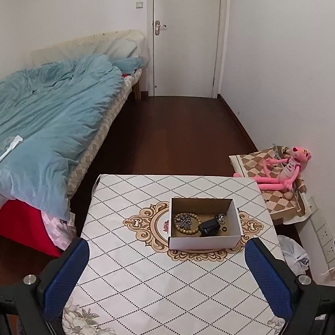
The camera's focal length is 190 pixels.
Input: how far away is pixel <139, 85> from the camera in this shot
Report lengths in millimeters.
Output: The camera depth at pixel <139, 85> is 2388 mm.
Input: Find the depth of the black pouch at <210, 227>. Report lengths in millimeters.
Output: The range from the camera to the black pouch at <210, 227> is 464 mm.
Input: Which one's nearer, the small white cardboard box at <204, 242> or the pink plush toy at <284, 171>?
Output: Checking the small white cardboard box at <204, 242> against the pink plush toy at <284, 171>, the one with less depth is the small white cardboard box.
